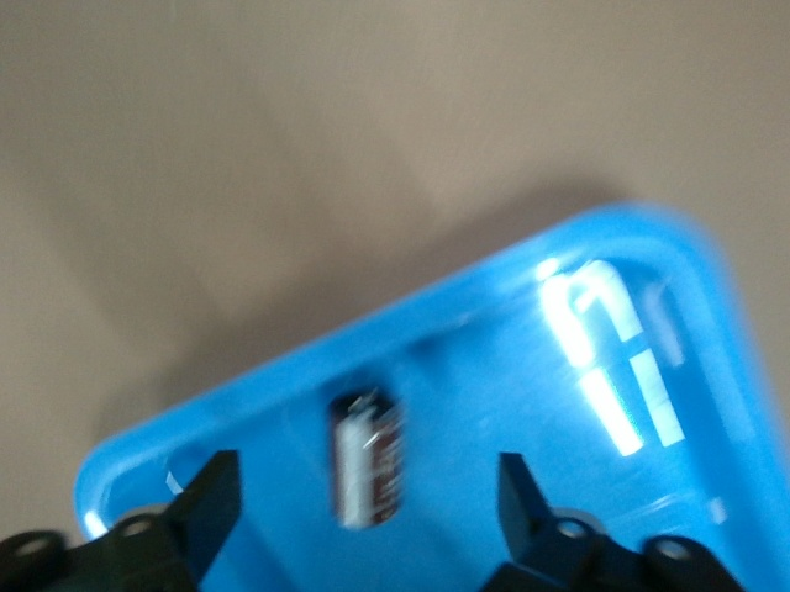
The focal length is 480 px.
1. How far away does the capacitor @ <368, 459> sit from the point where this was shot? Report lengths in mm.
197 mm
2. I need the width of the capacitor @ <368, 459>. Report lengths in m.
0.030 m
